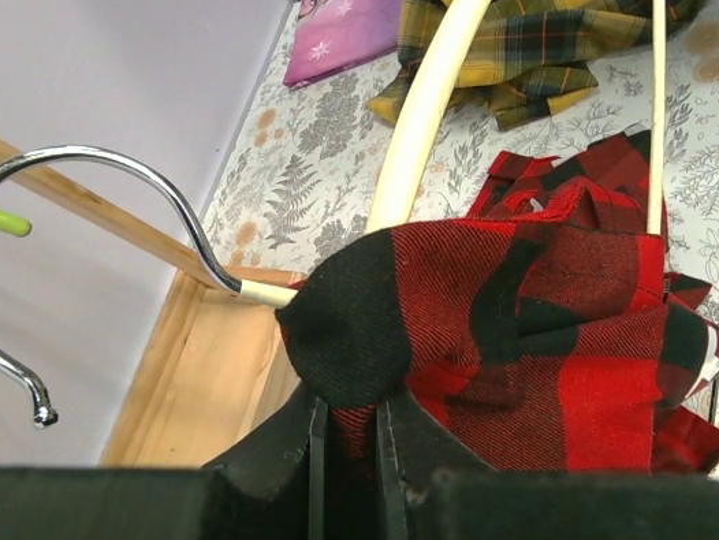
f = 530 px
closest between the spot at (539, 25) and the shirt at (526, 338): The shirt at (526, 338).
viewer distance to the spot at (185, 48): 85.5 cm.
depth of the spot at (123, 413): 68.7 cm.
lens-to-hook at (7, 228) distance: 29.3 cm.
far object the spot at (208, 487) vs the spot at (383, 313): The spot at (383, 313).
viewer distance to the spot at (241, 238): 78.3 cm.
